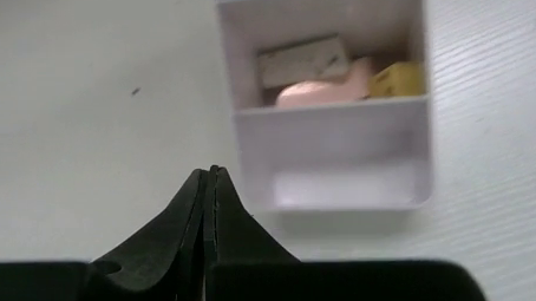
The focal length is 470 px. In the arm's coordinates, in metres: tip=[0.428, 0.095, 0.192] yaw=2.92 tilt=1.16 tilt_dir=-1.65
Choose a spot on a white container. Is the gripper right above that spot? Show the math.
White container: pixel (360, 155)
Spot straight below the gripper: (301, 210)
Gap right in the image ≈ 0.039 m
Gap up in the image ≈ 0.033 m
Image right, in the arm's axes = (cos(yaw), sin(yaw)) = (cos(2.92), sin(2.92)) = (-0.976, 0.220)
Image up, in the arm's axes = (-sin(yaw), cos(yaw)) = (-0.220, -0.976)
Move = gap right × image right + gap up × image up = 0.039 × (-0.976, 0.220) + 0.033 × (-0.220, -0.976) = (-0.045, -0.024) m
New position = tip + move = (0.428, 0.095) + (-0.045, -0.024) = (0.383, 0.071) m
Length of the move = √((-0.045)² + (-0.024)²) = 0.051 m
Lined up (within 0.02 m)? 0.051 ≥ 0.02, so no
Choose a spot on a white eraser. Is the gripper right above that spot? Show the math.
White eraser: pixel (318, 60)
Spot straight below the gripper: (301, 210)
Gap right in the image ≈ 0.022 m
Gap up in the image ≈ 0.079 m
Image right, in the arm's axes = (cos(yaw), sin(yaw)) = (cos(2.92), sin(2.92)) = (-0.976, 0.220)
Image up, in the arm's axes = (-sin(yaw), cos(yaw)) = (-0.220, -0.976)
Move = gap right × image right + gap up × image up = 0.022 × (-0.976, 0.220) + 0.079 × (-0.220, -0.976) = (-0.039, -0.072) m
New position = tip + move = (0.428, 0.095) + (-0.039, -0.072) = (0.389, 0.023) m
Length of the move = √((-0.039)² + (-0.072)²) = 0.082 m
Lined up (within 0.02 m)? 0.082 ≥ 0.02, so no
